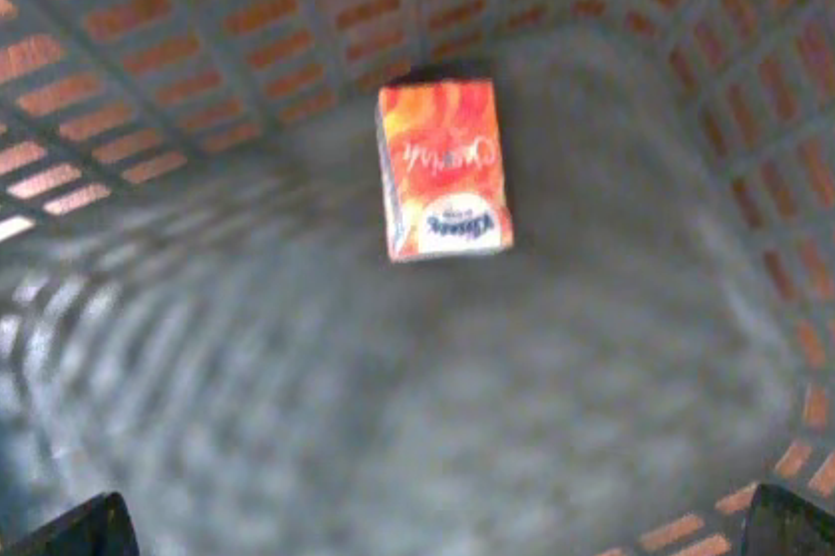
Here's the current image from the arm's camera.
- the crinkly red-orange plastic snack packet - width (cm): 5.0
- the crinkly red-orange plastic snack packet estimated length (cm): 7.3
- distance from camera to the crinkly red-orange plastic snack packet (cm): 27.3
